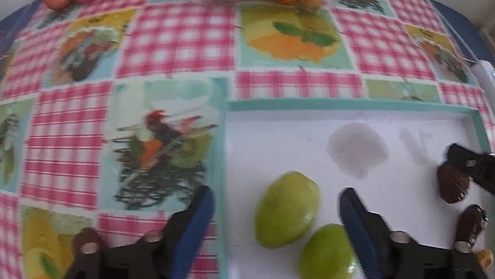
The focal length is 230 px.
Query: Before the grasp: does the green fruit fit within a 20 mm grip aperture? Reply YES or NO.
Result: NO
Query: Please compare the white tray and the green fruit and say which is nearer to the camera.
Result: green fruit
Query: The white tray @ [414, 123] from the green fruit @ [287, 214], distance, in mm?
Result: 166
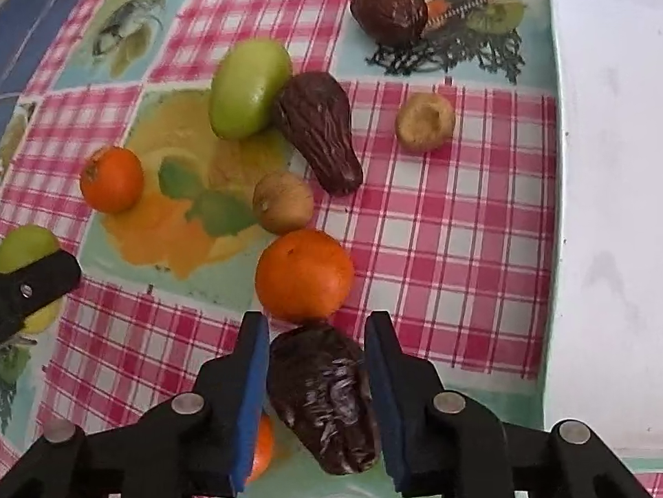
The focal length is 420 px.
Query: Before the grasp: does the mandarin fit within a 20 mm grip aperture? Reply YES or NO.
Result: NO
